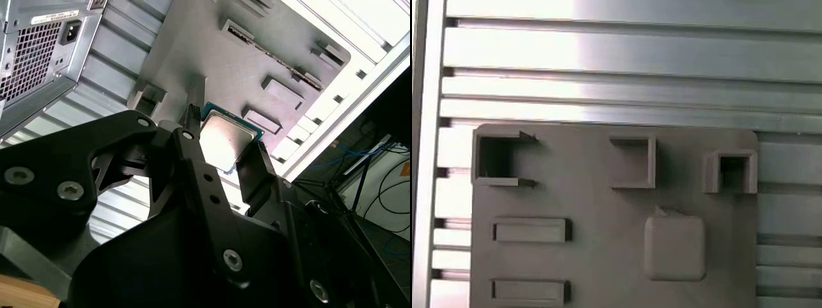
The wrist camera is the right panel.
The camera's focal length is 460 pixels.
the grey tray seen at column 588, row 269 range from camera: 13.5 inches.
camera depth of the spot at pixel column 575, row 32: 14.5 inches.
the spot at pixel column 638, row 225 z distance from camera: 13.5 inches.
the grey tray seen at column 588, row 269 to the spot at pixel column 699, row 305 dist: 3.5 inches.
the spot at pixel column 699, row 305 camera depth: 13.2 inches.
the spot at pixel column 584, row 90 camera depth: 14.3 inches.
